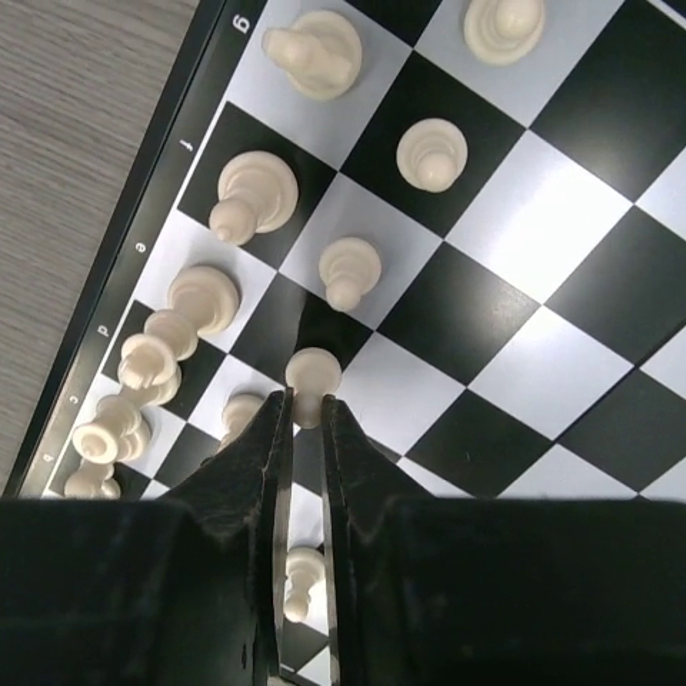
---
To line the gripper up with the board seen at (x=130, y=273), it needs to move 0.050 m left.
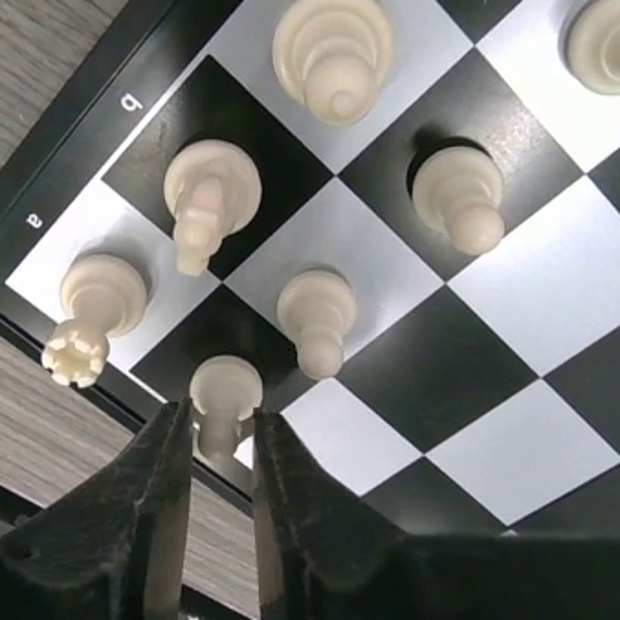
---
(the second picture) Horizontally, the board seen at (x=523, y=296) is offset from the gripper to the right.
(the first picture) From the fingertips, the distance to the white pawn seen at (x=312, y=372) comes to 0.010 m.
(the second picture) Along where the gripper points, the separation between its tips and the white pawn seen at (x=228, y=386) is 0.008 m.
